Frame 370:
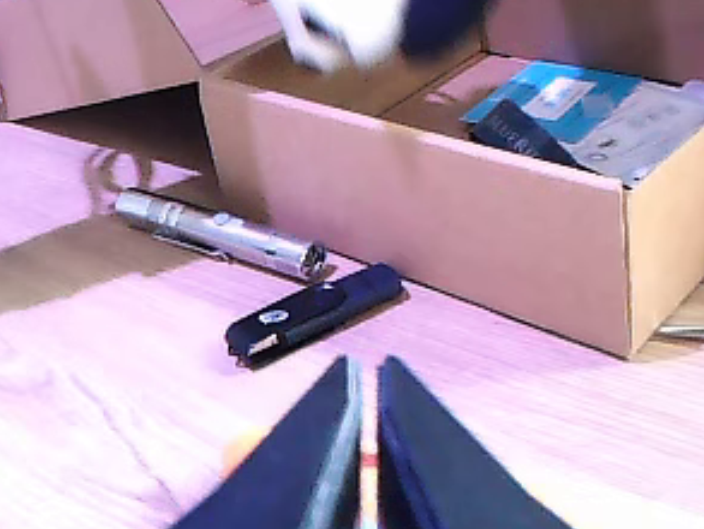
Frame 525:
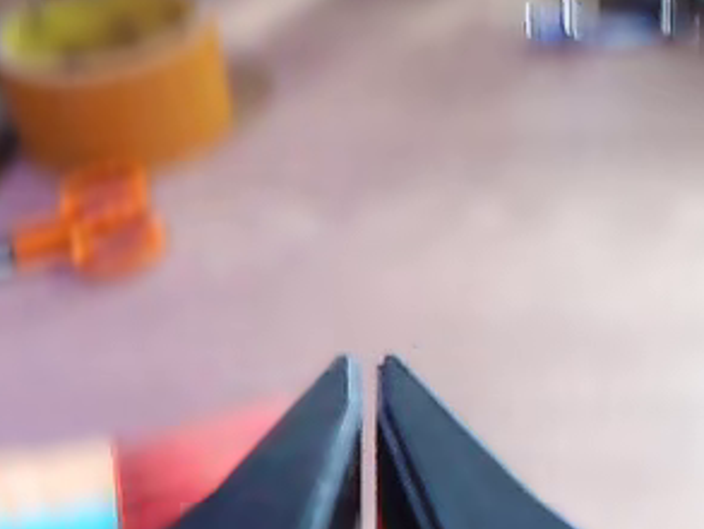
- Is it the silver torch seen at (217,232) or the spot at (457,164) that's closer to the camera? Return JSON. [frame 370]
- {"result": "spot at (457,164)"}
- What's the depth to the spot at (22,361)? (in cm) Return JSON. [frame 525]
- {"result_cm": 34.7}
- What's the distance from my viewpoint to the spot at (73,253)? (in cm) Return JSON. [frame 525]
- {"result_cm": 38.0}
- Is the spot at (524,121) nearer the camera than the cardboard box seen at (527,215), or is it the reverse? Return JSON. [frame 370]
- {"result": "cardboard box seen at (527,215)"}
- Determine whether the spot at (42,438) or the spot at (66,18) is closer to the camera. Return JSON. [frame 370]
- {"result": "spot at (42,438)"}
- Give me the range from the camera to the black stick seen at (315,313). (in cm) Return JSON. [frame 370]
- {"result_cm": 40.9}
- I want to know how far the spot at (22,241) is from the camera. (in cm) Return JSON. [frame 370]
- {"result_cm": 50.5}
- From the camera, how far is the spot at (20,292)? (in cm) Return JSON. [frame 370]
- {"result_cm": 46.9}
